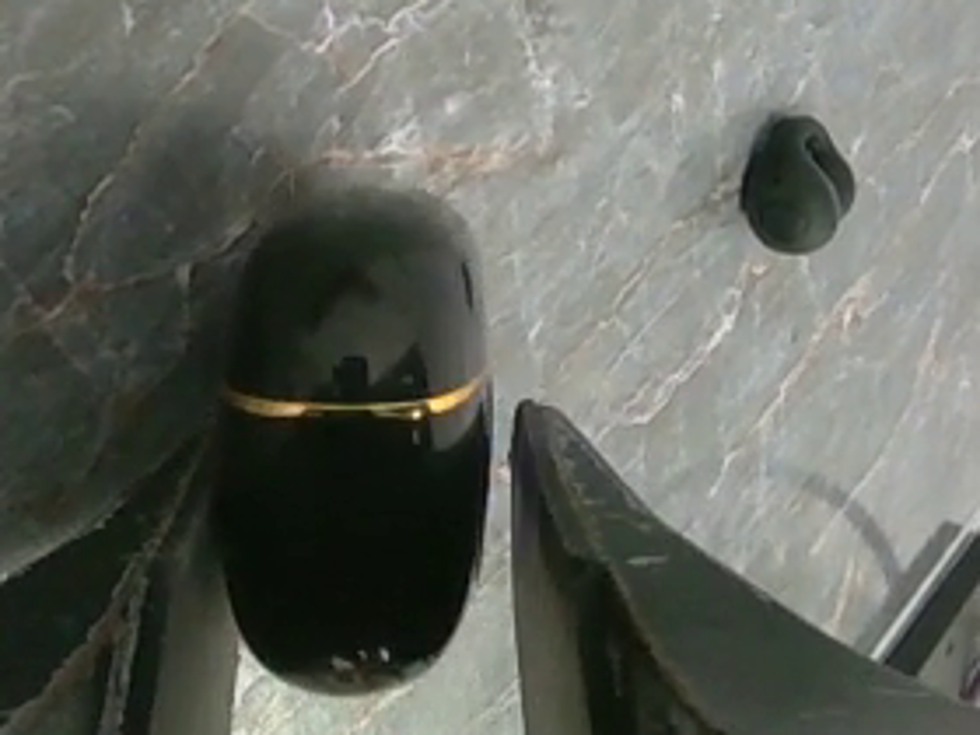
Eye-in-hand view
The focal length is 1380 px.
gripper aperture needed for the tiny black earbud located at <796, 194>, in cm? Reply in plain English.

To fit around the tiny black earbud located at <796, 194>, the fingers should spread 1.9 centimetres.

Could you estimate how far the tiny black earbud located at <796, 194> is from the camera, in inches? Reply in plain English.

From where the picture was taken, the tiny black earbud located at <796, 194> is about 9.3 inches away.

